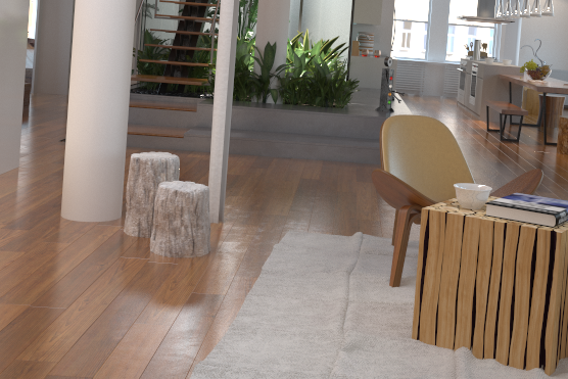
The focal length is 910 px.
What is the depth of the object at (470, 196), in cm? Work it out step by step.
Edge pixels: (454, 189), (491, 189)
Real size ≈ 14.6 cm
Size in pixels = 491 − 454 = 37 px
Distance from the camera = focal length × real size / size in pixels = 910 × 14.6 / 37 = 359.1 cm
